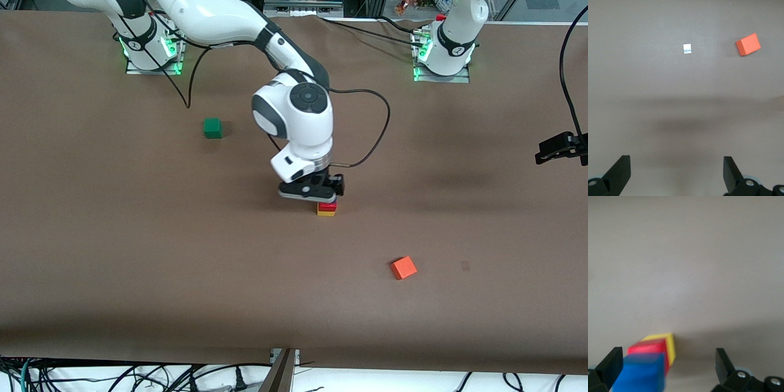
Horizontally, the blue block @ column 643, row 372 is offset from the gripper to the left.
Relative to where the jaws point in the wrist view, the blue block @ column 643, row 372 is 2.5cm down.
